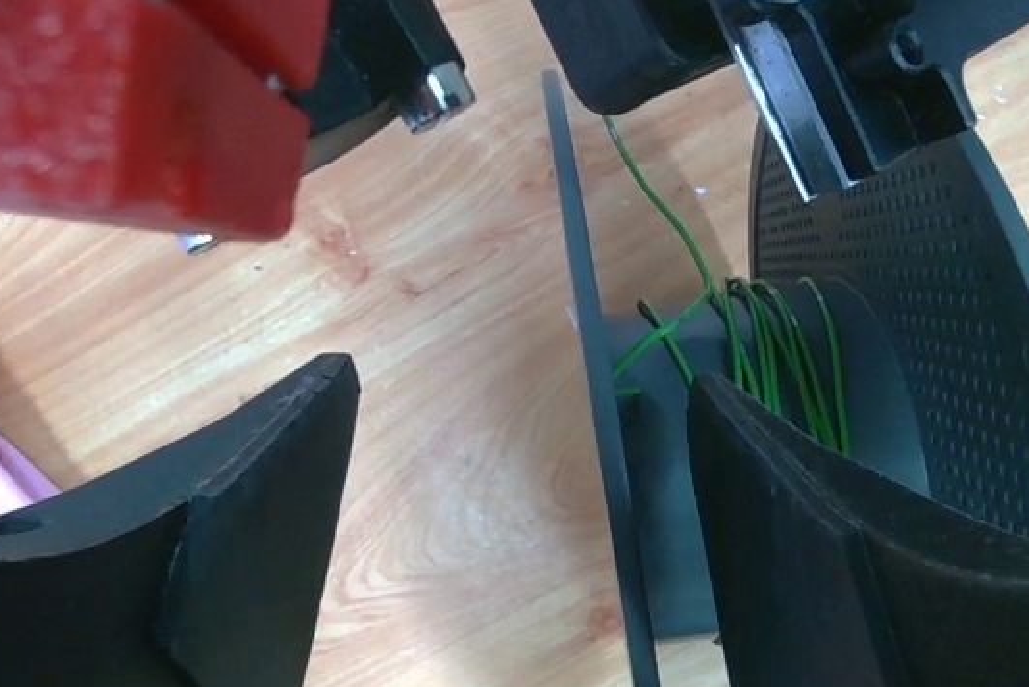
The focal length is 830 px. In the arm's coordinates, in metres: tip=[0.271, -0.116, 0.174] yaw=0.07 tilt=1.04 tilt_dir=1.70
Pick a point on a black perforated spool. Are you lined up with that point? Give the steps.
Black perforated spool: at (920, 235)
Going straight down, the gripper lands at: (520, 385)
Offset right in the picture ≈ 0.073 m
Offset up in the picture ≈ 0.029 m
Picture right, in the arm's axes = (cos(yaw), sin(yaw)) = (cos(0.07), sin(0.07)) = (0.998, 0.070)
Picture up, in the arm's axes = (-sin(yaw), cos(yaw)) = (-0.070, 0.998)
Move = offset right · picture right + offset up · picture up = 0.073 · (0.998, 0.070) + 0.029 · (-0.070, 0.998) = (0.071, 0.034) m
Goal = tip + move = (0.271, -0.116) + (0.071, 0.034) = (0.342, -0.082) m
Distance to move = √(0.071² + 0.034²) = 0.079 m
Lined up (within 0.02 m)? 0.079 ≥ 0.02, so no
